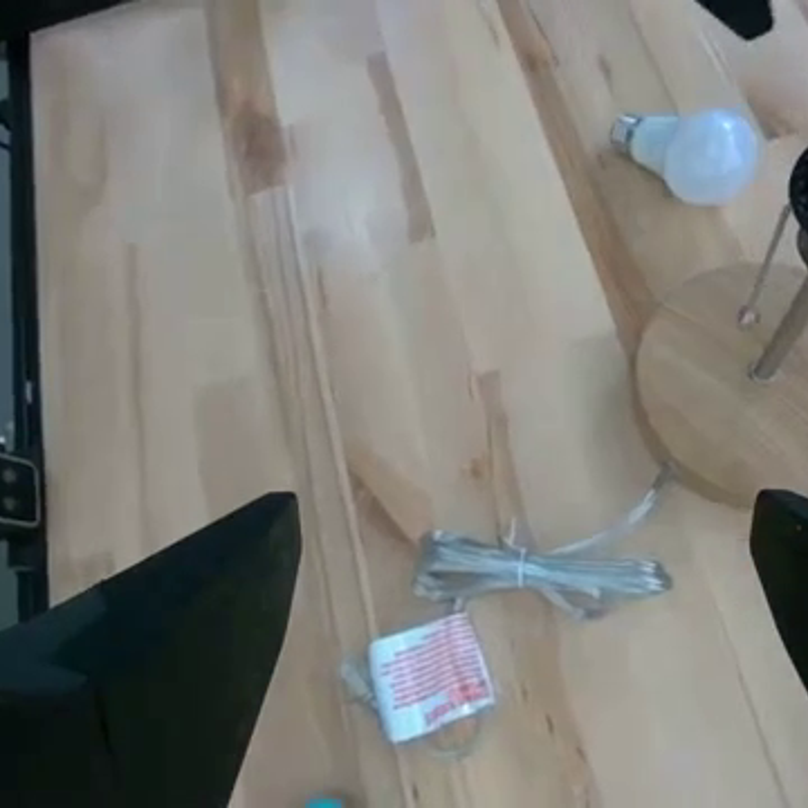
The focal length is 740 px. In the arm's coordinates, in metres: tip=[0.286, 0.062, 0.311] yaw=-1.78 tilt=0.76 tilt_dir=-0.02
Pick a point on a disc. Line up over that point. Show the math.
Disc: pixel (750, 436)
Where the gripper would land: (600, 655)
Gap right in the image ~ 0.087 m
Gap up in the image ~ 0.109 m
Image right, in the arm's axes = (cos(yaw), sin(yaw)) = (cos(-1.78), sin(-1.78)) = (-0.208, -0.978)
Image up, in the arm's axes = (-sin(yaw), cos(yaw)) = (0.978, -0.208)
Move = gap right * image right + gap up * image up = 0.087 * (-0.208, -0.978) + 0.109 * (0.978, -0.208) = (0.089, -0.108) m
Goal = tip + move = (0.286, 0.062) + (0.089, -0.108) = (0.375, -0.046) m
Distance to move = sqrt(0.089**2 + (-0.108)**2) = 0.140 m
Lined up before moving (within 0.02 m)? 0.140 >= 0.02, so no
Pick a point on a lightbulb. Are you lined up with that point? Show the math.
Lightbulb: pixel (696, 149)
Where the gripper would land: (600, 655)
Gap right in the image ~ 0.075 m
Gap up in the image ~ 0.291 m
Image right, in the arm's axes = (cos(yaw), sin(yaw)) = (cos(-1.78), sin(-1.78)) = (-0.208, -0.978)
Image up, in the arm's axes = (-sin(yaw), cos(yaw)) = (0.978, -0.208)
Move = gap right * image right + gap up * image up = 0.075 * (-0.208, -0.978) + 0.291 * (0.978, -0.208) = (0.269, -0.134) m
Goal = tip + move = (0.286, 0.062) + (0.269, -0.134) = (0.555, -0.072) m
Distance to move = sqrt(0.269**2 + (-0.134)**2) = 0.301 m
Lined up (within 0.02 m)? 0.301 >= 0.02, so no
